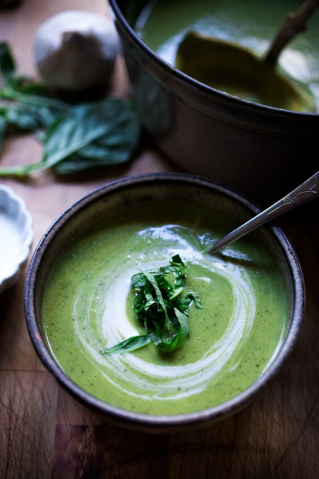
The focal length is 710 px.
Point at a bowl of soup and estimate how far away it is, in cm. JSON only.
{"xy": [210, 288], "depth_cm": 37.7}
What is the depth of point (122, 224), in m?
0.400
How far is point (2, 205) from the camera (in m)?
0.443
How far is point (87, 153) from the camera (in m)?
0.465
